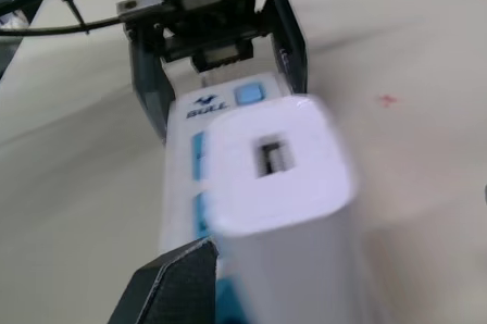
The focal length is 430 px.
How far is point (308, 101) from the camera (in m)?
0.10
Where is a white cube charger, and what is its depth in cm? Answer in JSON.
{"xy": [282, 181], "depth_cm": 7.7}
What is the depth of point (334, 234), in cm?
7.4
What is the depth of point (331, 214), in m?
0.07
